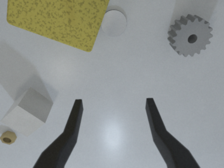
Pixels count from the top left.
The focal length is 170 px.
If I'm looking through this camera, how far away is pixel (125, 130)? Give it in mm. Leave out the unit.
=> 233
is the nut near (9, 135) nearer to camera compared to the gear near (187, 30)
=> No
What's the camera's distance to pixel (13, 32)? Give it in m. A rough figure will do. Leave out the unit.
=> 0.16
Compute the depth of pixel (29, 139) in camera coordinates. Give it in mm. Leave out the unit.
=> 241
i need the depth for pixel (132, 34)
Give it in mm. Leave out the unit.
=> 162
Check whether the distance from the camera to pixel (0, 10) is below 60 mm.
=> No
